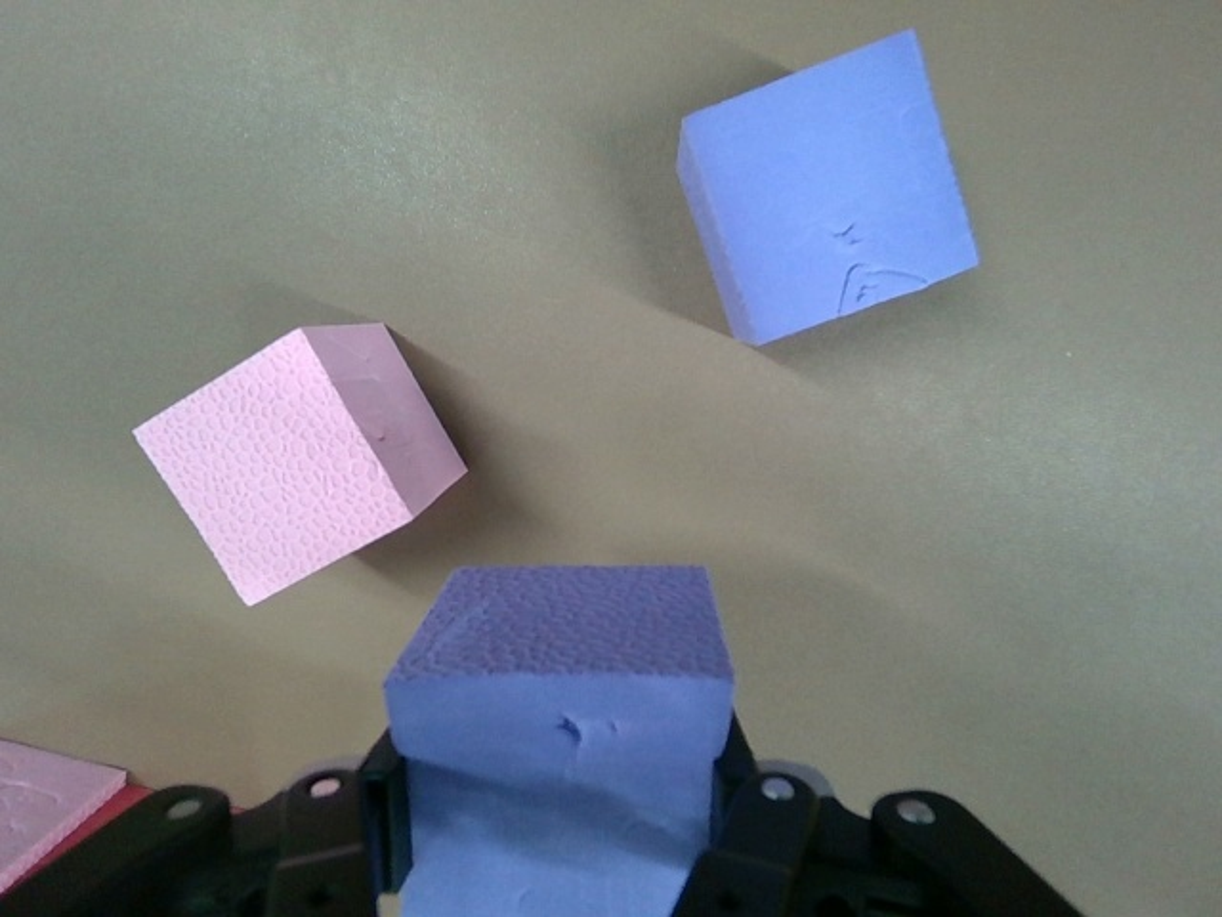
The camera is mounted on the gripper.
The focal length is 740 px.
Does the pink cube measure less than 10 cm from side to side? Write 1 for yes and 0 for no. -> 1
Say which is nearer to the lens: the purple block or the pink cube. -> the purple block
